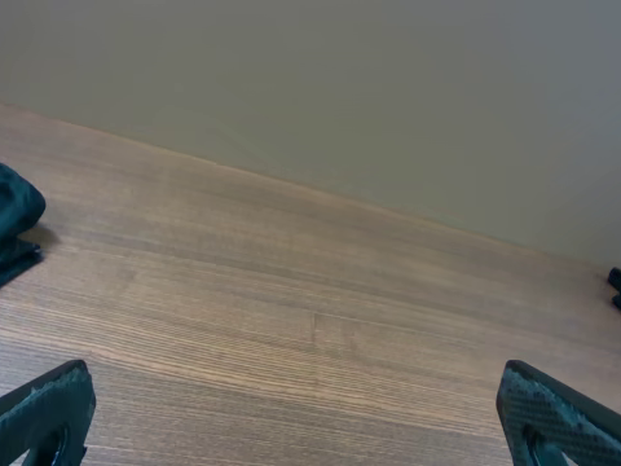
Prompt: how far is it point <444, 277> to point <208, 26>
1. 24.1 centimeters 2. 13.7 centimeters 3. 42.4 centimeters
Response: 3

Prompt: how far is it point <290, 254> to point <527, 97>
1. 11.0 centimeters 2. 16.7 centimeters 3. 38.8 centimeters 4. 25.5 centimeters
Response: 3

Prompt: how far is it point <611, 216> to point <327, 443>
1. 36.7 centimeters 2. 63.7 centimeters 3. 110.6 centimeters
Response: 2

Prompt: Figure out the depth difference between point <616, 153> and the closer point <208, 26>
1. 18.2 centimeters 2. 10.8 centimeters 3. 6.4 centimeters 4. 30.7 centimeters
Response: 2

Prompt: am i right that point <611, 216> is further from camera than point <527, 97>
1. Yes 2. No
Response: 1

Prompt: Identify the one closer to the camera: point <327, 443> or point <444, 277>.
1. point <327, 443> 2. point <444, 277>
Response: 1

